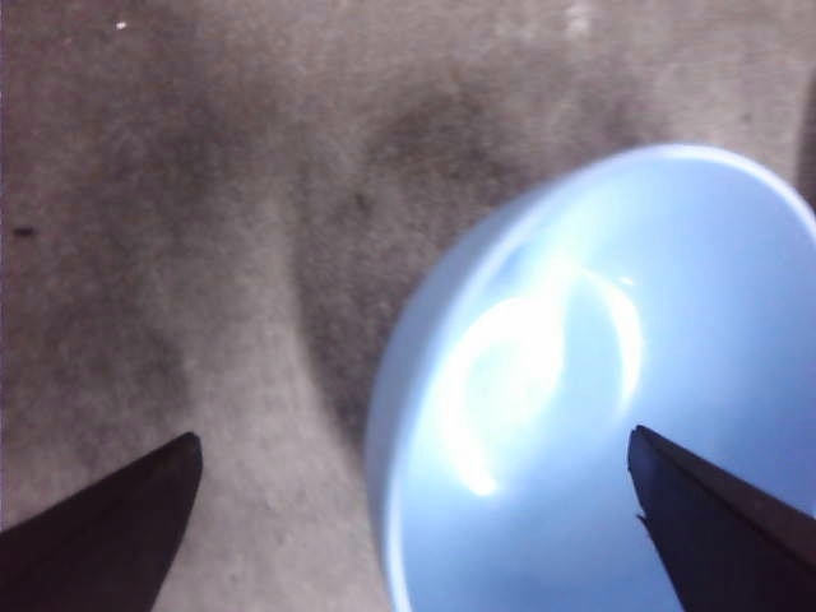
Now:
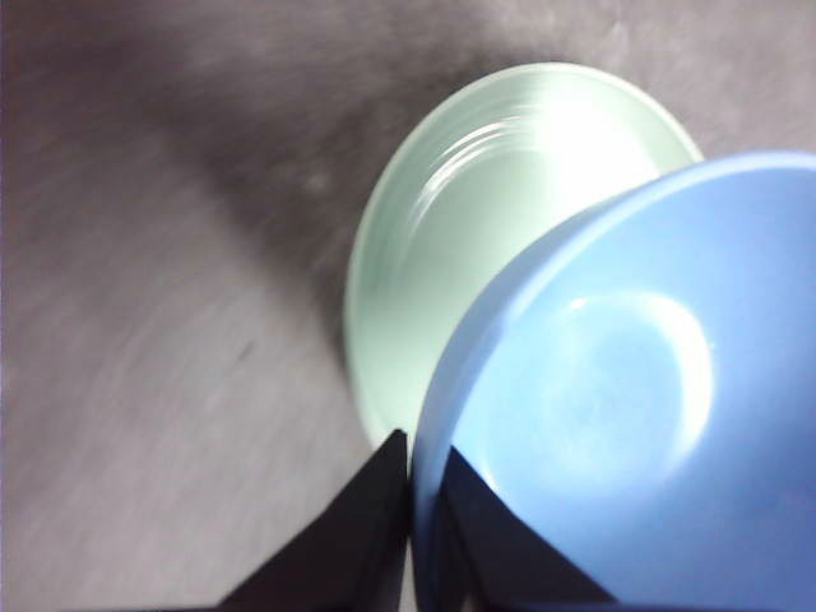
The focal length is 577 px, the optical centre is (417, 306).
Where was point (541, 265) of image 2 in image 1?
moved
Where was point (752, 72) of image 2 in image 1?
out of view
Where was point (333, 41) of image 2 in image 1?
out of view
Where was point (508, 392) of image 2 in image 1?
out of view
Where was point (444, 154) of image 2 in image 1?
out of view
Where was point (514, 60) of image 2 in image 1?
out of view
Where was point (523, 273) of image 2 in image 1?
moved
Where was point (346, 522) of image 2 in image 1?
on the gripper
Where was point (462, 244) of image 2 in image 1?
out of view
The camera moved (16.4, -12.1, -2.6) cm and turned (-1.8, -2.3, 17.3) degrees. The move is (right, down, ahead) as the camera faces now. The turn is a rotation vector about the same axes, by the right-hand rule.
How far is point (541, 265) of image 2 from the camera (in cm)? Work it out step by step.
Same point in image 1: it moved, so can't triangulate
Depth by eye: about 9.7 cm
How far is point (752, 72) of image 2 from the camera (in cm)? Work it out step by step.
Same point in image 1: out of view, so can't triangulate
Depth by eye: about 32.4 cm
